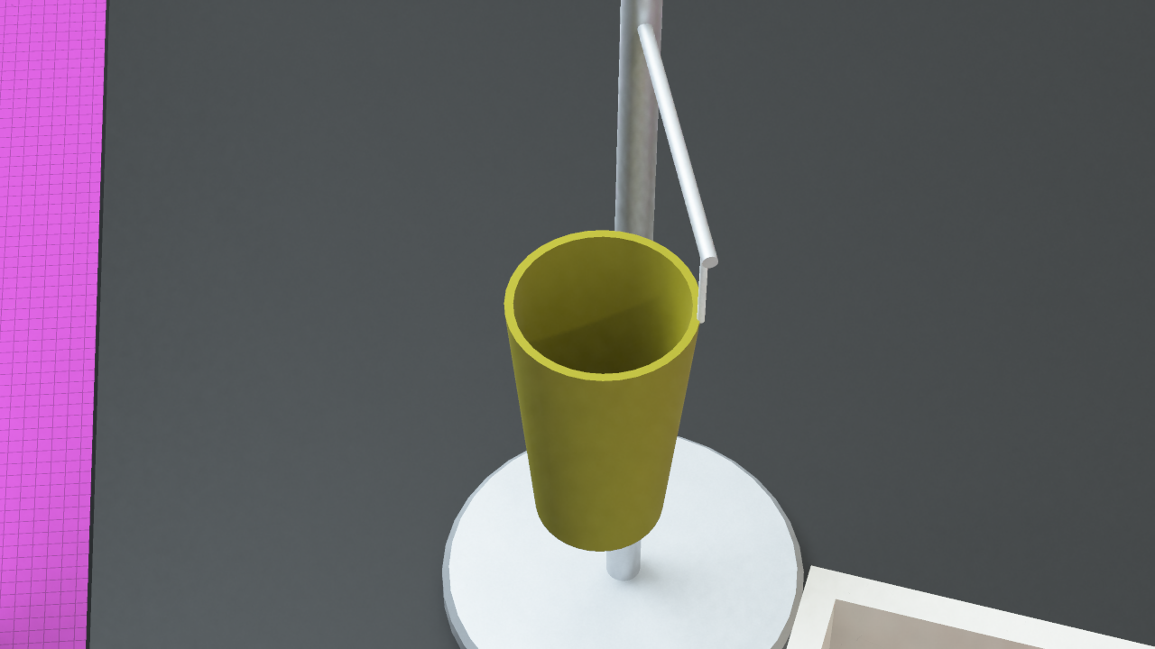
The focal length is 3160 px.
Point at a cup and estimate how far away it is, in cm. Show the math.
Position in the image: (595, 417)
Endpoints: (518, 395), (687, 386)
Apparent size = √((687 − 518)² + (395 − 386)²) = 169 px
True size ≈ 5.7 cm
Distance = focal length × true size / apparent size = 3160 × 5.7 / 169 = 106.6 cm
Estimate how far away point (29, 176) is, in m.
2.740
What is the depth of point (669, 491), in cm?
136.1
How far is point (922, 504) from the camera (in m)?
1.375
